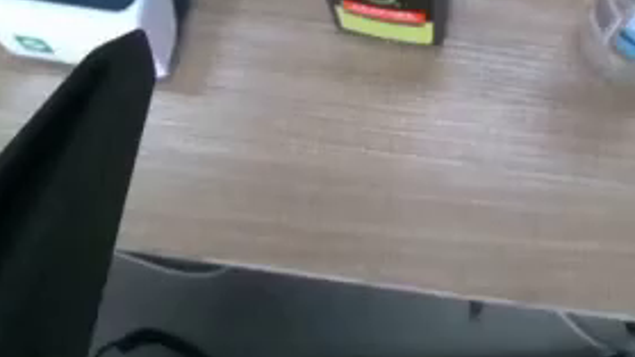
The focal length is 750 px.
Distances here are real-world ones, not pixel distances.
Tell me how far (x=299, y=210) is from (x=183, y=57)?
10.9cm

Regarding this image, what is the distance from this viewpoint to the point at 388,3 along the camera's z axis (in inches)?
13.71

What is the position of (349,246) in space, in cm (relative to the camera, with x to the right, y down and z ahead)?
(1.6, 3.4, 39.2)

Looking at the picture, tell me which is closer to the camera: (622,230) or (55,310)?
(55,310)

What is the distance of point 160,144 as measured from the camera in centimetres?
41.5

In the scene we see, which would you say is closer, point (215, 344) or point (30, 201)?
point (30, 201)

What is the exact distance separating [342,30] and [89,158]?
1.066 ft

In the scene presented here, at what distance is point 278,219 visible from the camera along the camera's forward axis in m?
0.40

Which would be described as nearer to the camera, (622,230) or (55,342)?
(55,342)

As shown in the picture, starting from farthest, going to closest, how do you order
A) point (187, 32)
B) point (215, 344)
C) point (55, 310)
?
point (215, 344) > point (187, 32) > point (55, 310)

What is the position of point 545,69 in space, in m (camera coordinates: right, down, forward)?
(0.122, -0.059, 0.392)

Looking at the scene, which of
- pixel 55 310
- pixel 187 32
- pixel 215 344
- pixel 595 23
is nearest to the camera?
pixel 55 310

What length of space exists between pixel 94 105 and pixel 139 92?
15 millimetres

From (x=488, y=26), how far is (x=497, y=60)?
0.02 m

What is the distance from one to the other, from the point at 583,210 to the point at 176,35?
24.1 centimetres

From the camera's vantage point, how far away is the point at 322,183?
0.40m

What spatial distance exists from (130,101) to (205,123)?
30.2 centimetres

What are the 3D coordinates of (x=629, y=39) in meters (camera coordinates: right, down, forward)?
(0.141, -0.063, 0.324)

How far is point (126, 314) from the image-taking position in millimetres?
1119

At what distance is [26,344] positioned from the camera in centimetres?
8.2

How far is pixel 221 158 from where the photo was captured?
0.41 metres

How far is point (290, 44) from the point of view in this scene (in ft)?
1.36

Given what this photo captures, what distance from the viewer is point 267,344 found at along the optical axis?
108.3 cm
